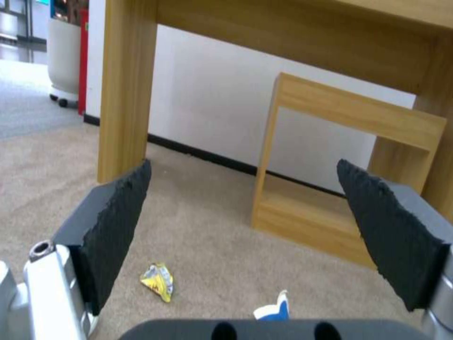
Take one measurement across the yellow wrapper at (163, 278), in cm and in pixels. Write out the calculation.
Physical size ≈ 5.7 cm
Opposite edges: (153, 291), (169, 271)
Size in the image = √((169 − 153)² + (291 − 271)²) = 26 px
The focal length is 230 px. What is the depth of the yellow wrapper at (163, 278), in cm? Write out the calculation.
Distance from the camera = focal length × physical size / size in the image = 230 × 5.7 / 26 = 50.4 cm
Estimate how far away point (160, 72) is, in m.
1.41
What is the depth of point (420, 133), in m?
0.72
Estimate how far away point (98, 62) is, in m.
1.43
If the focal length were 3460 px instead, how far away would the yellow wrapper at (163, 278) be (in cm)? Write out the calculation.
Distance from the camera = focal length × physical size / size in the image = 3460 × 5.7 / 26 = 758.5 cm
